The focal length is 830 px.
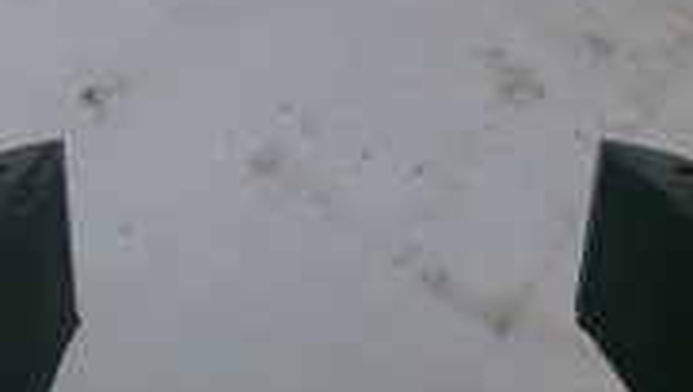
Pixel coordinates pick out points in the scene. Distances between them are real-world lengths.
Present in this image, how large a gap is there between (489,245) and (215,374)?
73 millimetres

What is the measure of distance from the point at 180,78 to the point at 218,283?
64 millimetres

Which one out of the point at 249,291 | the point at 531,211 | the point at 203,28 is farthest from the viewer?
the point at 203,28

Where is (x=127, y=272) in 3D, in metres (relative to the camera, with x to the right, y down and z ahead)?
(-0.051, 0.018, 0.188)

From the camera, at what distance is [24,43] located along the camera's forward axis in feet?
0.73

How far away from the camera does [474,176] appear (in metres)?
0.21

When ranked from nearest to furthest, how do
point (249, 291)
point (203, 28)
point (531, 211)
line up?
1. point (249, 291)
2. point (531, 211)
3. point (203, 28)

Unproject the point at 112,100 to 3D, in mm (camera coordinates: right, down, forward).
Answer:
(-63, -25, 215)

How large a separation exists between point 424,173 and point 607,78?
66 millimetres

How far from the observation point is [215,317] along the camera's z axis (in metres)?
0.18

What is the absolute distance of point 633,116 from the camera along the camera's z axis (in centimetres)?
23.4

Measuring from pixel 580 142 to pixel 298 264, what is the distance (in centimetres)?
8.5

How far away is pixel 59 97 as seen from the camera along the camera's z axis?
214 millimetres

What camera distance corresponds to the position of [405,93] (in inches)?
9.00

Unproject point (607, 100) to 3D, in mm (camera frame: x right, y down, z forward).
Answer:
(71, -26, 236)

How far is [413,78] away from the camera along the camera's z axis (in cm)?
23.2

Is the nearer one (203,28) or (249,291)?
(249,291)

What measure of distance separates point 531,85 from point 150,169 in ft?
0.35

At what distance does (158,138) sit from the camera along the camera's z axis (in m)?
0.21

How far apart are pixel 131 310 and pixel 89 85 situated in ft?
0.23

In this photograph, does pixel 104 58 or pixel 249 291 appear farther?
pixel 104 58

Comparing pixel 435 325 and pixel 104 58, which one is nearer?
pixel 435 325

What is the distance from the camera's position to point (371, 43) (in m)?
0.24
